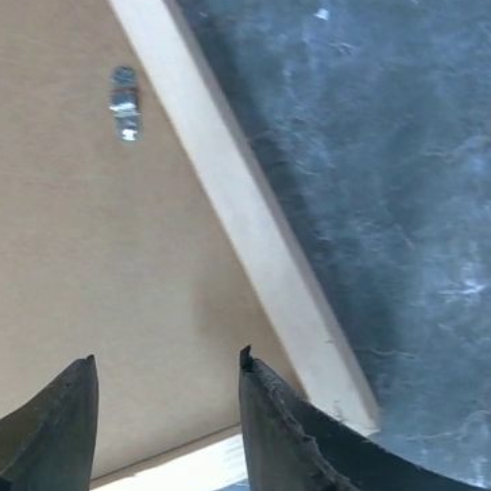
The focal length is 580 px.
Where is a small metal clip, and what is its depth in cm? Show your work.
Location: (123, 95)
Edge pixels: (125, 66), (125, 140)
Size in the image = 140 − 66 = 74 px
True size ≈ 2.4 cm
Distance from the camera = focal length × true size ÷ size in the image = 580 × 2.4 ÷ 74 = 18.8 cm
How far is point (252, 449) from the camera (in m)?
0.124
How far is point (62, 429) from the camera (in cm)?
10.0
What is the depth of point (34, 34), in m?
0.200
